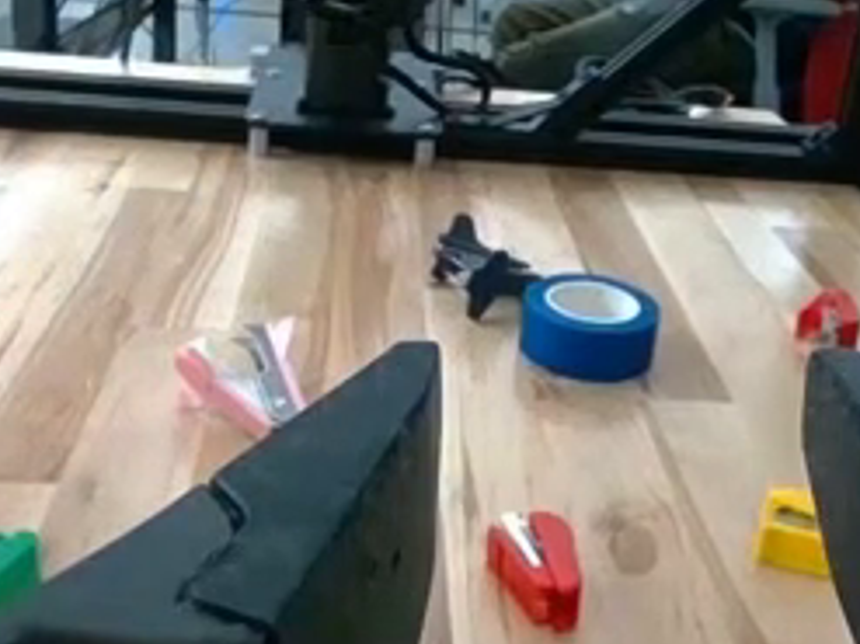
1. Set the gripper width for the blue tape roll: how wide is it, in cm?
Approximately 5.9 cm.
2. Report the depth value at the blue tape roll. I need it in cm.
Approximately 52.5 cm.
